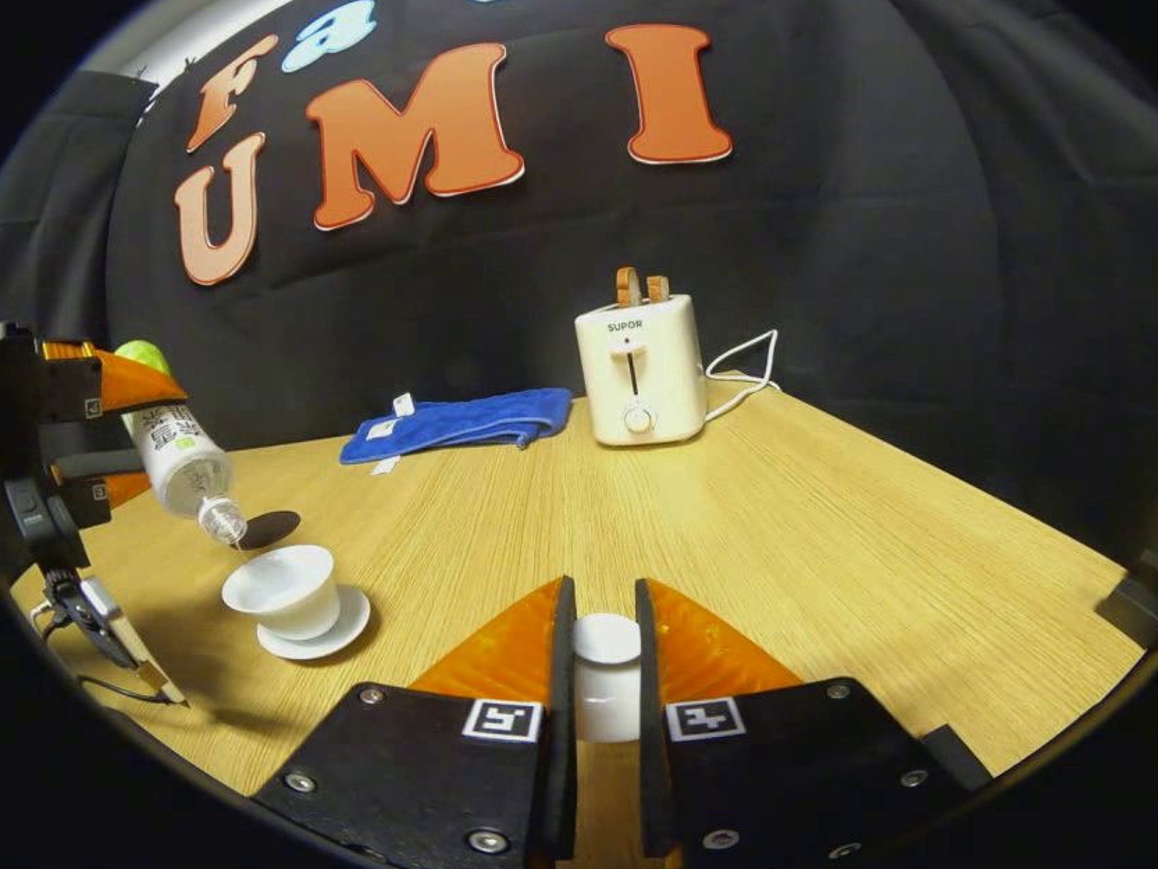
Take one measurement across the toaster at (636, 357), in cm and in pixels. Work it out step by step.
True size ≈ 13.6 cm
Opposite edges: (581, 367), (698, 347)
Apparent size = √((698 − 581)² + (367 − 347)²) = 119 px
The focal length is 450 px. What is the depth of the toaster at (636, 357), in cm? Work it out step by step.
Distance = focal length × true size / apparent size = 450 × 13.6 / 119 = 51.4 cm
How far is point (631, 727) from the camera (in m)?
0.079
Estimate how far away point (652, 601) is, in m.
0.129
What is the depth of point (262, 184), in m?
0.605
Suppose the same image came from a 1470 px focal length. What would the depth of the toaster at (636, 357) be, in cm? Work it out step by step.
Distance = focal length × true size / apparent size = 1470 × 13.6 / 119 = 168.0 cm
